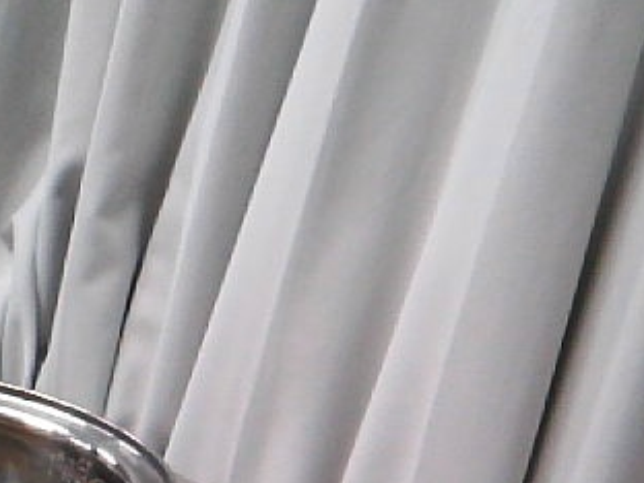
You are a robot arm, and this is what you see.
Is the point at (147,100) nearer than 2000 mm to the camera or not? yes
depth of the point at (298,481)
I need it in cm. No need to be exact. 85 cm
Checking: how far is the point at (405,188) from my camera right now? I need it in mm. 837 mm
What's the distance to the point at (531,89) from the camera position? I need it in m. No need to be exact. 0.73 m
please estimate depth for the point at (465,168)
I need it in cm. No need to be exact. 78 cm
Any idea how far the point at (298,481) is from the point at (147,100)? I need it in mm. 381 mm
